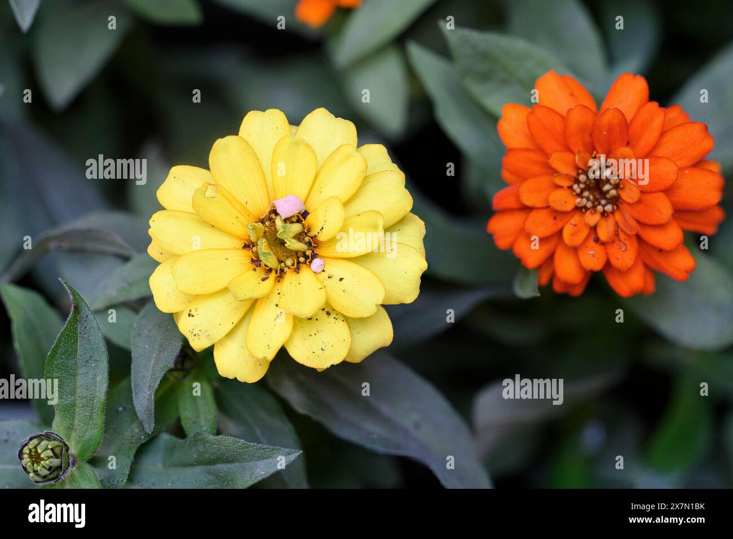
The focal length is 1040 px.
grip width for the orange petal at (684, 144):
0.3 inches
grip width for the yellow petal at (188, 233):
0.3 inches
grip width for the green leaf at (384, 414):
0.7 inches
